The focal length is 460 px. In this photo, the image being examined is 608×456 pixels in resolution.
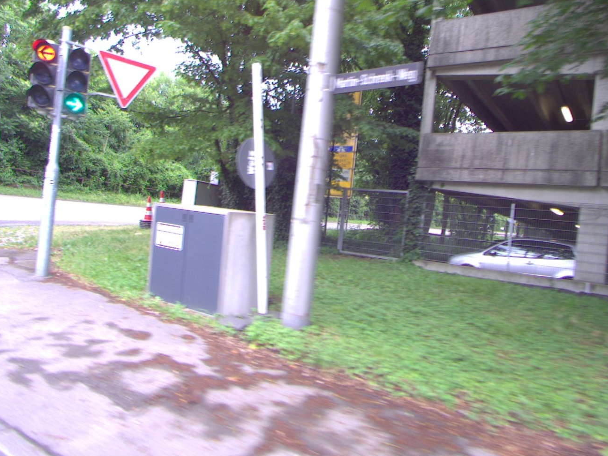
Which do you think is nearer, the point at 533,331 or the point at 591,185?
the point at 533,331

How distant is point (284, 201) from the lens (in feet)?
46.8

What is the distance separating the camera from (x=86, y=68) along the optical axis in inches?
267

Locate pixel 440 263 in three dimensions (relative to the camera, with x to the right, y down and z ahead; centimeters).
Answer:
(345, 85, 1138)

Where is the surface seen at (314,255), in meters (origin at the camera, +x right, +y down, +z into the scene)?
(0.13, 0.29, 5.12)

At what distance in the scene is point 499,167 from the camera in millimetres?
10568

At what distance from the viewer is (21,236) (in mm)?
11112

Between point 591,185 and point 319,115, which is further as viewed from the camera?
point 591,185

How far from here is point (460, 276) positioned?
427 inches

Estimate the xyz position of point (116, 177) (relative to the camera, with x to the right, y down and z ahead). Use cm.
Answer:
(-1434, -375, 3690)

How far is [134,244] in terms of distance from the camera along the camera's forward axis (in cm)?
1048

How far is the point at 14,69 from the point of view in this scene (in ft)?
103

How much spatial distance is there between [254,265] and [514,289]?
590 centimetres

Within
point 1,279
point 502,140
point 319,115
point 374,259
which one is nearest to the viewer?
point 319,115

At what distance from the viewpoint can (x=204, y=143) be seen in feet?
40.1

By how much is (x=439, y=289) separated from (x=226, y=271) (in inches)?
170

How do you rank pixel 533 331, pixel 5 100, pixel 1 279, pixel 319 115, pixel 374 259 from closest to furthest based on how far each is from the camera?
1. pixel 319 115
2. pixel 533 331
3. pixel 1 279
4. pixel 374 259
5. pixel 5 100

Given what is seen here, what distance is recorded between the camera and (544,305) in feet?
23.6

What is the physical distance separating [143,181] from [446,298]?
1384 inches

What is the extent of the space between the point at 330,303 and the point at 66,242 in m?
6.06

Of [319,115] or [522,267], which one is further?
[522,267]

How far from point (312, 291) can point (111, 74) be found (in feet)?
14.7

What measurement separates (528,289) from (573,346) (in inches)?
192
